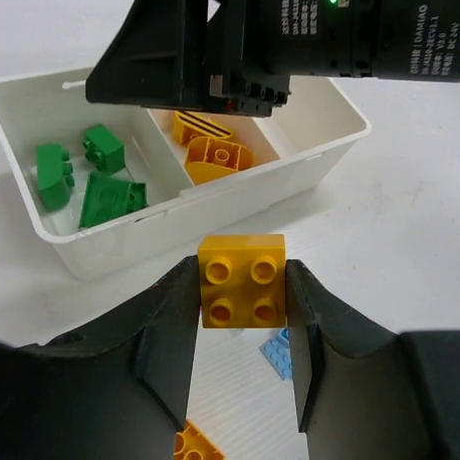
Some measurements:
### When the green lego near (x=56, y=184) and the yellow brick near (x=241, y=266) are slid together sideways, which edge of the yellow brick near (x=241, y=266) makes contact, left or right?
left

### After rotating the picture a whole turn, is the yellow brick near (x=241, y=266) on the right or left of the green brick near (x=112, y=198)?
right

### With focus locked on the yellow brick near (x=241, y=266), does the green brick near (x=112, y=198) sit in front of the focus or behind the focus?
behind the focus

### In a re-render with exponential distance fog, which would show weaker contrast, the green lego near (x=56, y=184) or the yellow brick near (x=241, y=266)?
the green lego

